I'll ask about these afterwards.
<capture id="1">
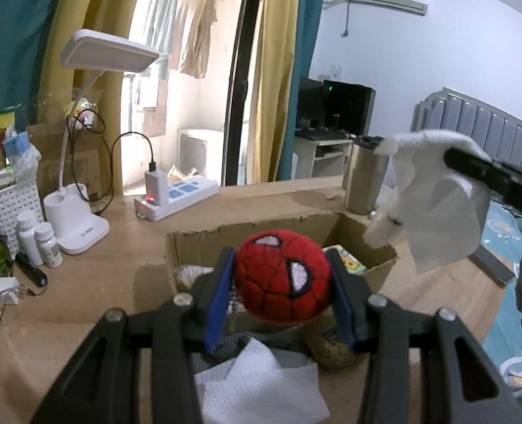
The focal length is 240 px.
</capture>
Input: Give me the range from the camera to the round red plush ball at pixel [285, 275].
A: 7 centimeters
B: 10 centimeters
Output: B: 10 centimeters
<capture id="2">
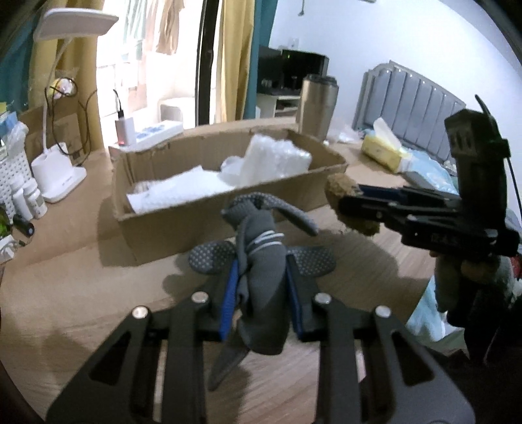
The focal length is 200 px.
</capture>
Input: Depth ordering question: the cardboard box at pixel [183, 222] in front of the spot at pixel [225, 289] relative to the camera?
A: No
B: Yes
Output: A: No
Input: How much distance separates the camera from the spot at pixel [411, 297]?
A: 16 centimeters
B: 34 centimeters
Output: A: 16 centimeters
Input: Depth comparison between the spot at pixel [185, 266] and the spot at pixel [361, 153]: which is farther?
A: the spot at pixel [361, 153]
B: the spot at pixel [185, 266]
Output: A: the spot at pixel [361, 153]
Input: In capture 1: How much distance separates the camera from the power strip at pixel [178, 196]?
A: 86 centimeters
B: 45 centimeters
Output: B: 45 centimeters
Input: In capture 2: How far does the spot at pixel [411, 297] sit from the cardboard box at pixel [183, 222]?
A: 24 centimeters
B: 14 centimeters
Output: A: 24 centimeters
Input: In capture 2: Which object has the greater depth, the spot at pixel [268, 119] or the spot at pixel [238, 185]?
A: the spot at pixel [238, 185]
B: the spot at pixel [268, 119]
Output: B: the spot at pixel [268, 119]
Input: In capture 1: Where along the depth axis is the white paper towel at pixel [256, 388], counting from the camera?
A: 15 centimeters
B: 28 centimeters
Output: A: 15 centimeters
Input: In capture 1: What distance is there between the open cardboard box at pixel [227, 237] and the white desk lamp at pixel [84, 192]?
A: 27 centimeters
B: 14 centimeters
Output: A: 27 centimeters
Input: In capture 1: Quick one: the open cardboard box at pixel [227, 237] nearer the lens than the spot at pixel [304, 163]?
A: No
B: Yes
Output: B: Yes
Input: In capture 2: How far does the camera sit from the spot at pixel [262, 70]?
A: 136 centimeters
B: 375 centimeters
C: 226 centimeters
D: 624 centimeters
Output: A: 136 centimeters
